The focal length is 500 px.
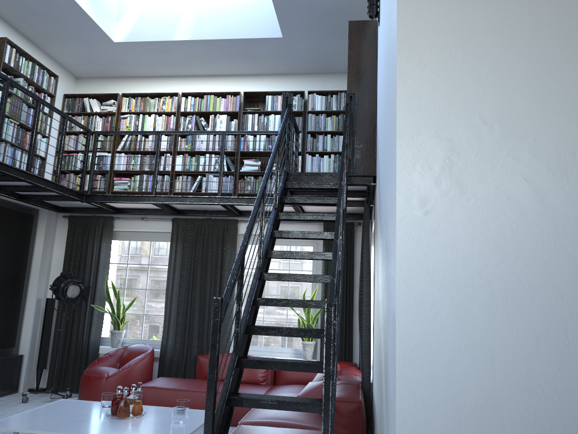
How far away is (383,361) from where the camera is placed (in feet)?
9.26

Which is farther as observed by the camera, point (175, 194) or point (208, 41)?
point (175, 194)

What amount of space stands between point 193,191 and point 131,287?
5.38 feet

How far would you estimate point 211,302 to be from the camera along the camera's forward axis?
6.62m

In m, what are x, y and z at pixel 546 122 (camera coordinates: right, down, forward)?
(1.04, -0.30, 2.02)

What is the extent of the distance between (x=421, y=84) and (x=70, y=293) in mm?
5526

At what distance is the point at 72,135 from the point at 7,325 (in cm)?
270

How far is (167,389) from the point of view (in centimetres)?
550

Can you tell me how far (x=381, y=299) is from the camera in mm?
3160

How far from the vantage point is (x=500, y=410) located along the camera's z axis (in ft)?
6.00

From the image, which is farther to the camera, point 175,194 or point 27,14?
point 175,194

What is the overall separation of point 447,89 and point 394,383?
1.22 meters

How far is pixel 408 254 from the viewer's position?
6.52 ft

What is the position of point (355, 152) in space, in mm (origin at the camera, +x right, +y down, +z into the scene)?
(628, -416, 4733)

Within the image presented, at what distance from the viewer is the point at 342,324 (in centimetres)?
633

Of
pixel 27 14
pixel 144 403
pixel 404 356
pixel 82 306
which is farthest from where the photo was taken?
pixel 82 306

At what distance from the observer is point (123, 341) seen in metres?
6.88

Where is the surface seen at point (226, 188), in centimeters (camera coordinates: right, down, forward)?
(-85, -11, 672)

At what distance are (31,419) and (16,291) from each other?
270 centimetres

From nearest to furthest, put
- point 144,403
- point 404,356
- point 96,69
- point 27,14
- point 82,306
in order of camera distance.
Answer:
point 404,356 → point 144,403 → point 27,14 → point 82,306 → point 96,69

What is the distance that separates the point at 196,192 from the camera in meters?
6.74

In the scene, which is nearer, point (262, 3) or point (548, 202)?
point (548, 202)

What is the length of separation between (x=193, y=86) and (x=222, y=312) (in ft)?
17.9
